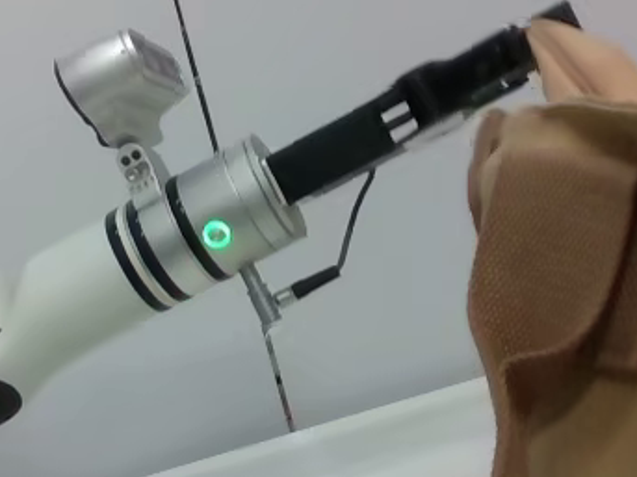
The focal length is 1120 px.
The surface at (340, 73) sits 81.3 centimetres from the camera.
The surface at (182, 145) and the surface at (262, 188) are 28.9 centimetres apart.
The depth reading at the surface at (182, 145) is 80.3 centimetres.
